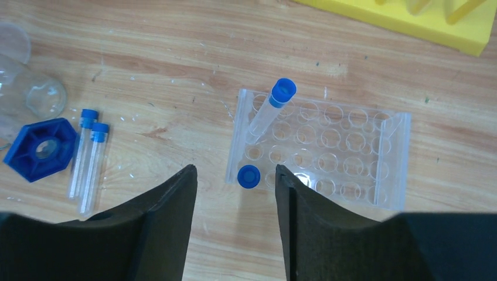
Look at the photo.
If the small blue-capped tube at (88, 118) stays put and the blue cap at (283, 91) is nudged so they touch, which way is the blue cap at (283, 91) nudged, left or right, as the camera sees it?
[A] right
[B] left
B
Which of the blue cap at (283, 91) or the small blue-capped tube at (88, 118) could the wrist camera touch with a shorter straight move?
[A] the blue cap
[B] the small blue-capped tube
A
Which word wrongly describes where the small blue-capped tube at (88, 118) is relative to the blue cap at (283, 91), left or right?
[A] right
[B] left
A
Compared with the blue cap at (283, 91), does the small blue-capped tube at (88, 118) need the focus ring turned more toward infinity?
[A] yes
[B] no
A
